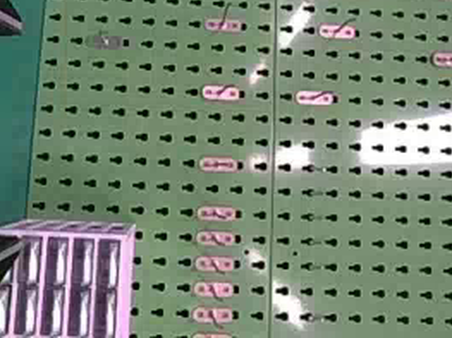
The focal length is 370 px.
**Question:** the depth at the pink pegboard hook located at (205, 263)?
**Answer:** 746 mm

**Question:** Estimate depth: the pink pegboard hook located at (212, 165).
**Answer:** 767 mm

